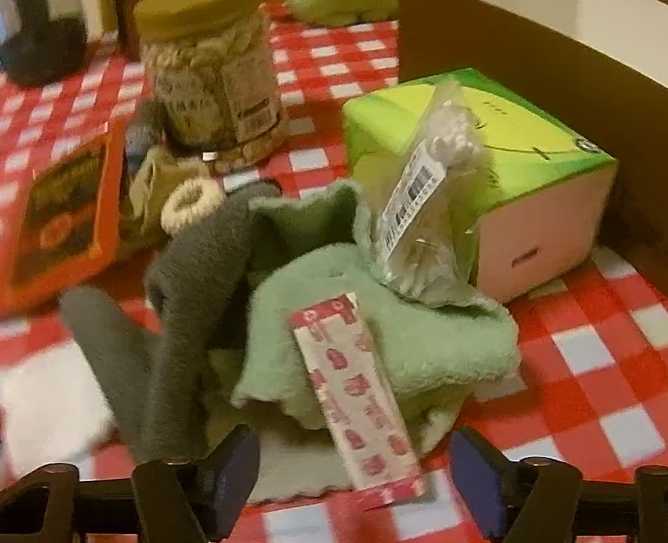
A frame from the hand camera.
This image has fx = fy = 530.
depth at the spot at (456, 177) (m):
0.206
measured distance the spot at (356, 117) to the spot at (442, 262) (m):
0.122
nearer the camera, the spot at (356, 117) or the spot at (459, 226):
spot at (459, 226)
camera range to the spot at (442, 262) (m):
0.221
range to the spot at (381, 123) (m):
0.287
